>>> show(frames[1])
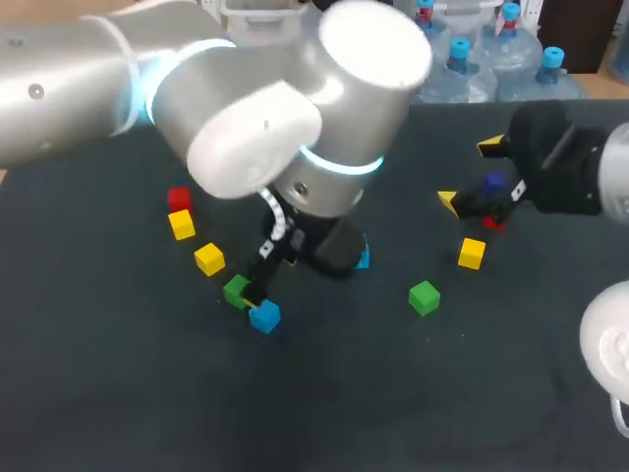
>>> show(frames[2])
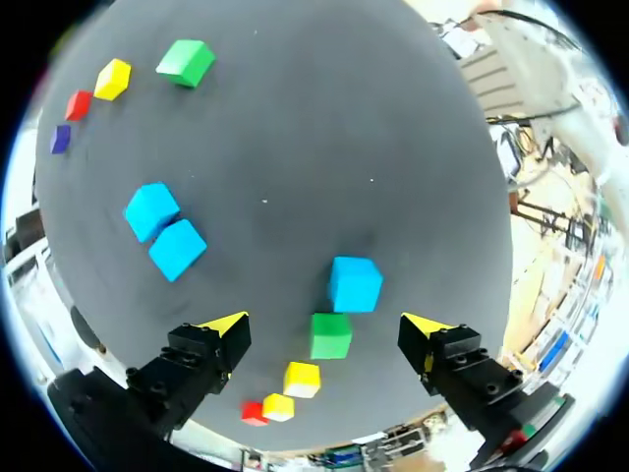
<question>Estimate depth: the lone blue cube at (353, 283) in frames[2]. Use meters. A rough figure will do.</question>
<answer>0.13</answer>
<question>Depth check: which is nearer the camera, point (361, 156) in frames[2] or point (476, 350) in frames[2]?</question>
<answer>point (476, 350) in frames[2]</answer>
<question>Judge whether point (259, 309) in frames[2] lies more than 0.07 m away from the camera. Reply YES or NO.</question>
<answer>YES</answer>
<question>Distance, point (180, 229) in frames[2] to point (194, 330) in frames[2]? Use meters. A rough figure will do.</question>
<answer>0.09</answer>
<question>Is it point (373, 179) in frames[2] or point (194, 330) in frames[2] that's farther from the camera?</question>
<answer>point (373, 179) in frames[2]</answer>
